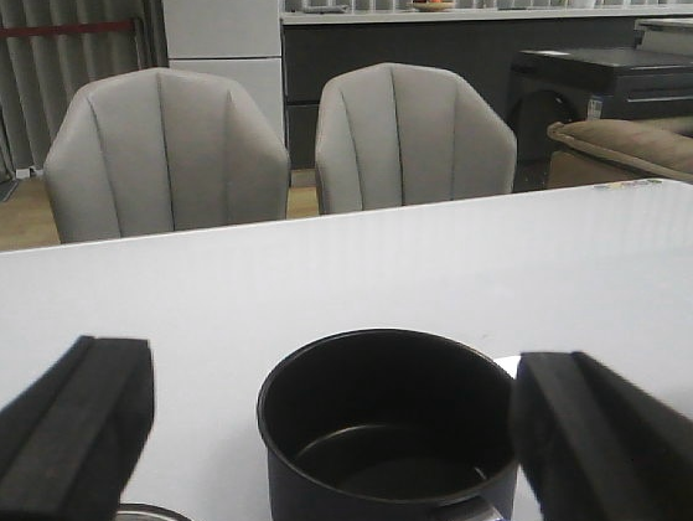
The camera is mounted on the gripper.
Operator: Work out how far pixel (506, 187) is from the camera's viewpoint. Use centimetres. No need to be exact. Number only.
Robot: 140
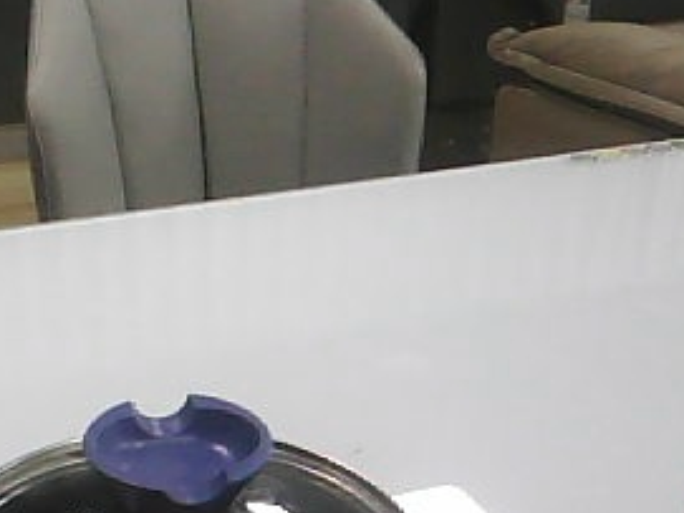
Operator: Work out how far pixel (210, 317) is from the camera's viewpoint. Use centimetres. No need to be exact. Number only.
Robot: 81
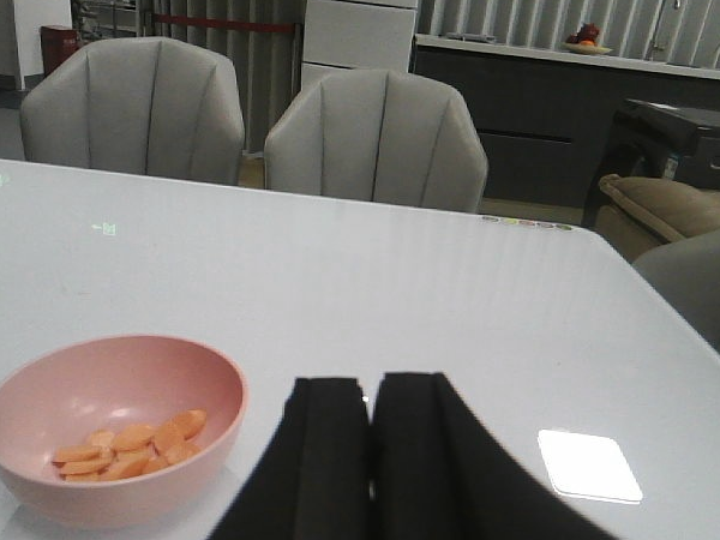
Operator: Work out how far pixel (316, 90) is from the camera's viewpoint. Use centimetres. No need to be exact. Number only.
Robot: 130
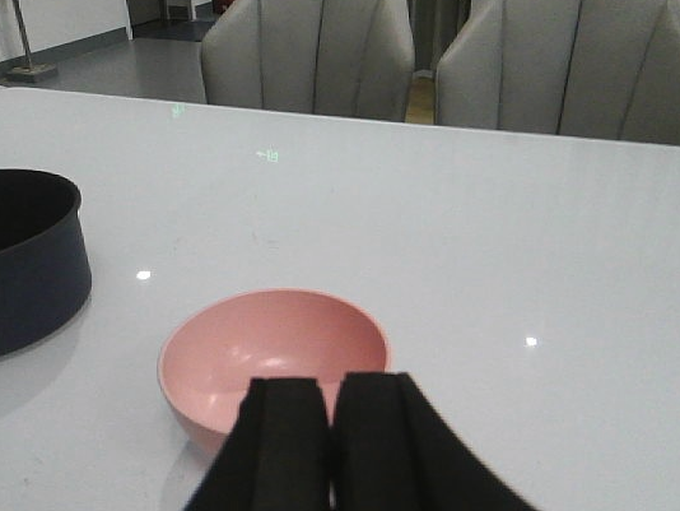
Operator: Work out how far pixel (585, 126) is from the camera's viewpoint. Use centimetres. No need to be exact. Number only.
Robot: 125
